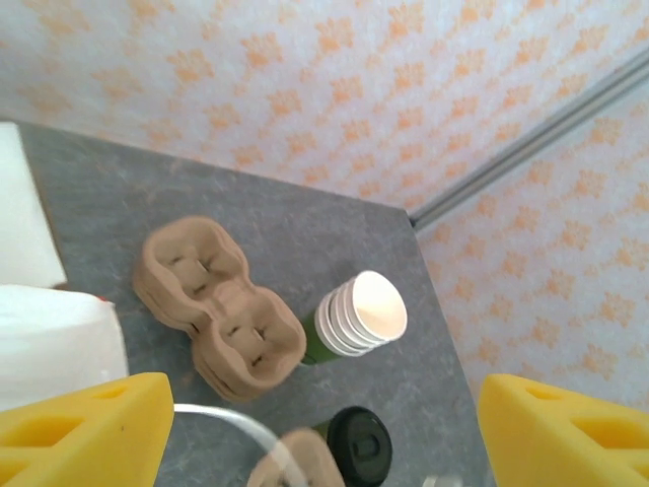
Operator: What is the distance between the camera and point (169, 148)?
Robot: Maybe 62.1 centimetres.
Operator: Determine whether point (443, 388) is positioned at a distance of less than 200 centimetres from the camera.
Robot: yes
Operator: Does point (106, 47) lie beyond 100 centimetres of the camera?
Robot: no
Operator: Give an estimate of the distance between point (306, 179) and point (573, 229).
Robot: Estimated: 49.9 centimetres.
